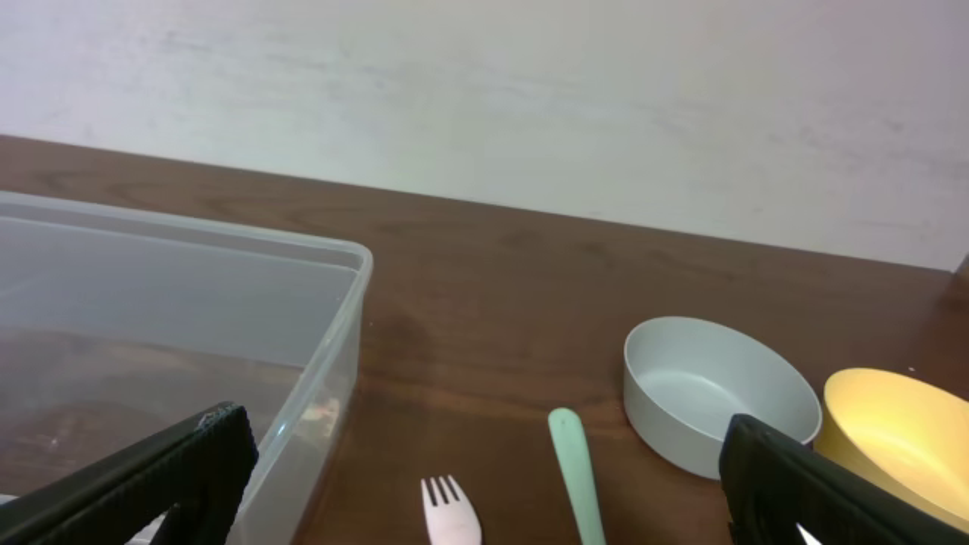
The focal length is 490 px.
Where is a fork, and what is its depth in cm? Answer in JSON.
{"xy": [448, 515], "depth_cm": 24.9}
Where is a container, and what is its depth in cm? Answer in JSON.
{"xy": [704, 376], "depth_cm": 36.6}
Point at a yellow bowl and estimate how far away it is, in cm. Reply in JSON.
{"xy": [894, 436], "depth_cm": 33.3}
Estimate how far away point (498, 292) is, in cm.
44.9
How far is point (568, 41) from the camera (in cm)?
51.5
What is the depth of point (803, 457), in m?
0.074
